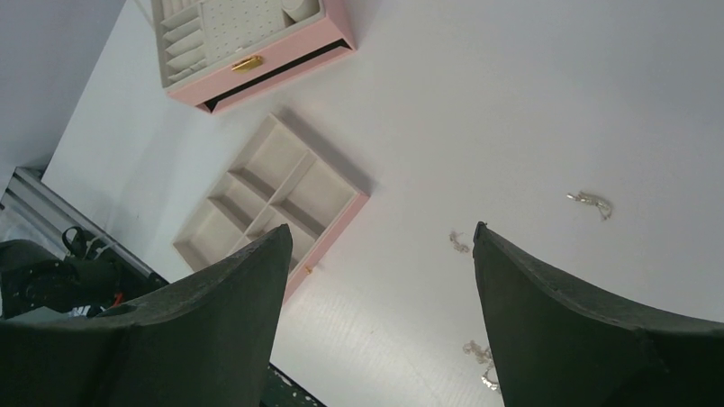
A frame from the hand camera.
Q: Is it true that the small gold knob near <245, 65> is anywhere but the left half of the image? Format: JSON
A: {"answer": "no"}
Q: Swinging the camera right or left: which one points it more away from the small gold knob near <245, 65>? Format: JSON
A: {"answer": "right"}
